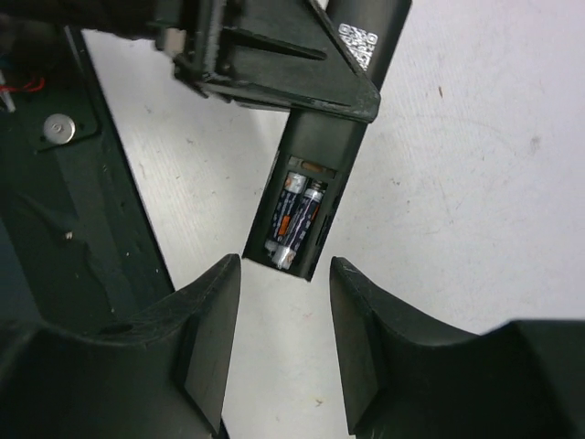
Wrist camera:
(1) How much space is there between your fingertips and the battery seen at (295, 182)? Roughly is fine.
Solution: 2 inches.
